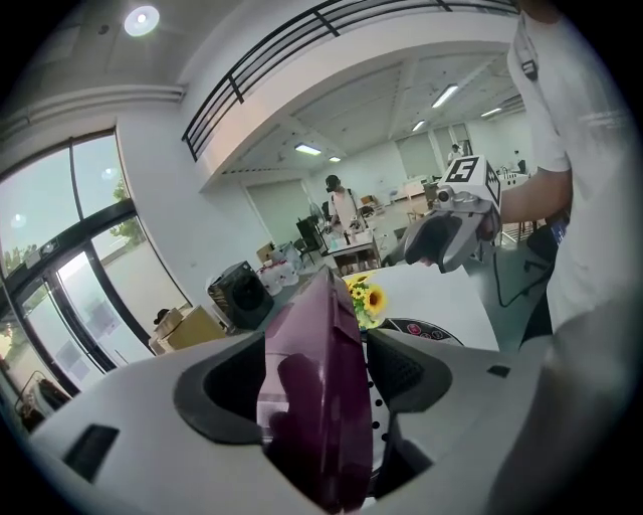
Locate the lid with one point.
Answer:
[310, 332]

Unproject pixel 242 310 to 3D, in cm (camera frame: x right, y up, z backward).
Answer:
(-101.3, -71.4, -189.8)

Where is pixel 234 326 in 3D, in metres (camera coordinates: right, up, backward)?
(-1.376, -1.145, -2.241)

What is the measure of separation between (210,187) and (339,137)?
137.49 inches

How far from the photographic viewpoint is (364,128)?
3282mm

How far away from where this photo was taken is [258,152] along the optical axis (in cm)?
267.3

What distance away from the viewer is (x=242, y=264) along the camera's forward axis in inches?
81.06

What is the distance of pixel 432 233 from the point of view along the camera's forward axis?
216 millimetres

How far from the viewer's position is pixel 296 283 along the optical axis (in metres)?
3.018

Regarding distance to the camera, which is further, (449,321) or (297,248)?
(297,248)

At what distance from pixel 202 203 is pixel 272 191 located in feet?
7.747

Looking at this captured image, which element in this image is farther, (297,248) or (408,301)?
(297,248)

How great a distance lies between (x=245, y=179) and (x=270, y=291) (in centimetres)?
292.8

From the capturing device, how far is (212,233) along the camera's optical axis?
255.6 cm

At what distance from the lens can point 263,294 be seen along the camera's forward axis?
2.291m

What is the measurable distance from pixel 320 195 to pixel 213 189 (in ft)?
14.012

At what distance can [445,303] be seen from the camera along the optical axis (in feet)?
1.321

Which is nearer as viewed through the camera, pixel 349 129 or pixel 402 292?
pixel 402 292
